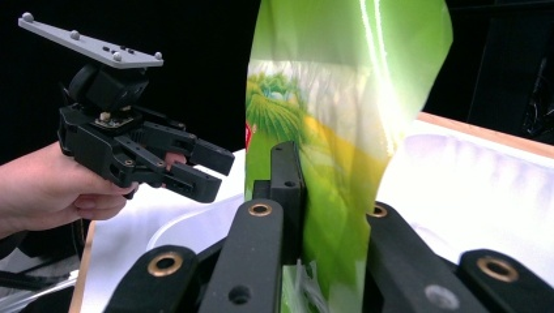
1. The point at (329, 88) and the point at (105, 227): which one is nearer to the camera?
The point at (329, 88)
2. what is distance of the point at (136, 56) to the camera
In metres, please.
Approx. 0.225 m
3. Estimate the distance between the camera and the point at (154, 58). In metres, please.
Approx. 0.242 m
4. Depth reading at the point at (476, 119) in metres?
Approx. 1.265 m
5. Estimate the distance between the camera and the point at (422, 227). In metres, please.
Approx. 0.268 m
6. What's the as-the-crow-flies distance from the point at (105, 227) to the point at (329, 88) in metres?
Approx. 0.380 m
